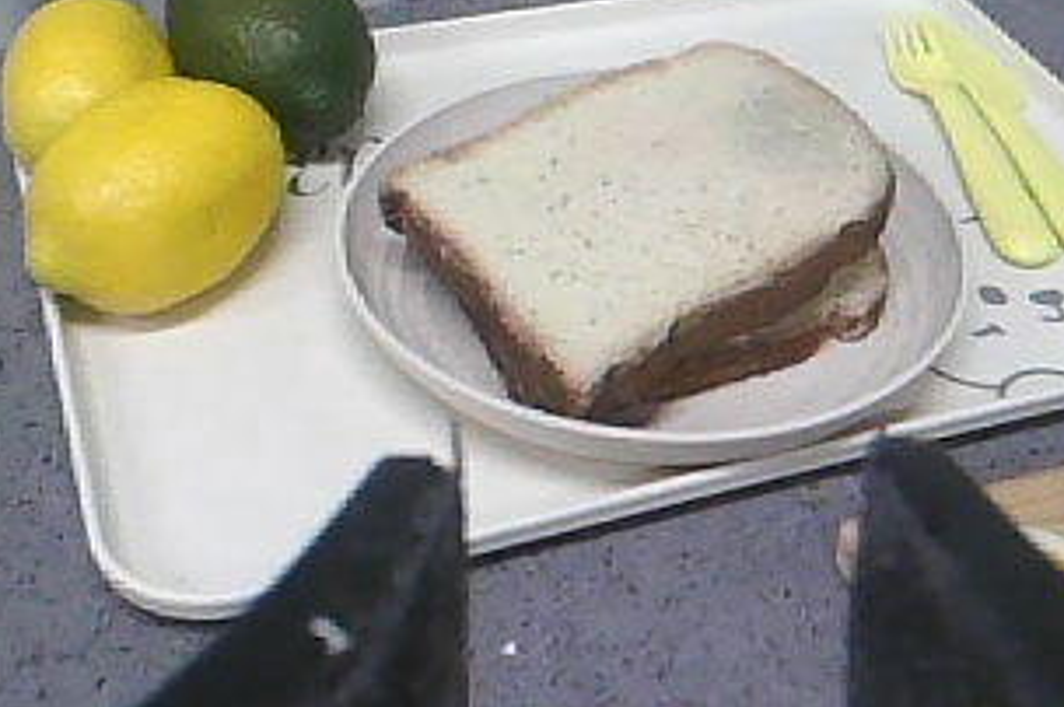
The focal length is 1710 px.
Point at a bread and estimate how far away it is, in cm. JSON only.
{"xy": [638, 243], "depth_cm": 49.6}
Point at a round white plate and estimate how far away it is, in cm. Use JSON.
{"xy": [810, 400], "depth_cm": 50.9}
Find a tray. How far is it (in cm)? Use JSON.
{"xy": [225, 425], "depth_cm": 48.7}
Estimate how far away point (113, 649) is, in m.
0.422
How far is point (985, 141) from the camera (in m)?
0.631
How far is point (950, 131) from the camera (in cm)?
63.6
